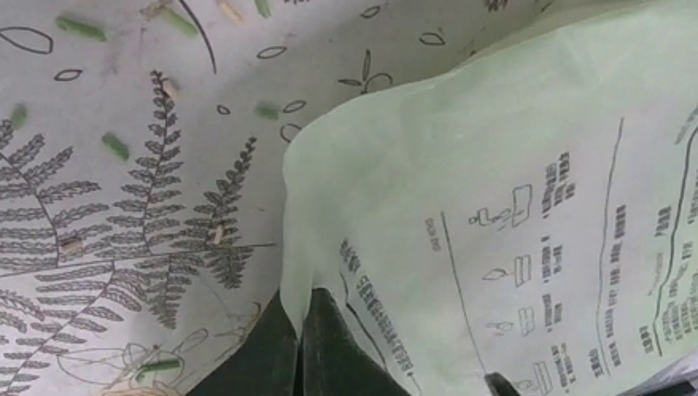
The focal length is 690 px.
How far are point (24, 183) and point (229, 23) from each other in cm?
4.7

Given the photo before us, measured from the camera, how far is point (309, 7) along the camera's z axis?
126 mm

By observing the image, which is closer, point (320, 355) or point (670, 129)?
point (320, 355)

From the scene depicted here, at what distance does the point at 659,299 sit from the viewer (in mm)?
273

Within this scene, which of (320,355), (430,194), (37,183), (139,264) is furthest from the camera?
(430,194)

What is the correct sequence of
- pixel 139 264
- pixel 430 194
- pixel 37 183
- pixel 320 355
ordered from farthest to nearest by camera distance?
pixel 430 194 → pixel 139 264 → pixel 37 183 → pixel 320 355

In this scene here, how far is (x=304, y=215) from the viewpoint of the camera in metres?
0.16

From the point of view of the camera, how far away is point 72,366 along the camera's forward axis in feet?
0.54

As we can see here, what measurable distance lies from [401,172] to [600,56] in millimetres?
52

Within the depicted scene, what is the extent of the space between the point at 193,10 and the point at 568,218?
0.449ft

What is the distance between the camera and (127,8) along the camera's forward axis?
108mm

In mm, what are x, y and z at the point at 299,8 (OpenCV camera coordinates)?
(-9, -35, 125)

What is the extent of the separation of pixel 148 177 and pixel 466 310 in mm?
124

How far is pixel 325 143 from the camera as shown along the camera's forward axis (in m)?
0.15

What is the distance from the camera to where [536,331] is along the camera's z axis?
251mm

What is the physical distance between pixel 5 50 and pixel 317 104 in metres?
0.06

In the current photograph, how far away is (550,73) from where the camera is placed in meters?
0.16

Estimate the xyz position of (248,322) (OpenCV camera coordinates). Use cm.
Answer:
(-2.8, 3.5, 18.9)

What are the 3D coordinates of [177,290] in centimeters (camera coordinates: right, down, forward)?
(-4.2, 2.2, 16.4)

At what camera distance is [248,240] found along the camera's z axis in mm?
164

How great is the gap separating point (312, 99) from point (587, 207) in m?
0.10

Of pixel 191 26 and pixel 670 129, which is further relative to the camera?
pixel 670 129

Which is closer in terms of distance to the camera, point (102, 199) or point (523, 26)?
point (102, 199)
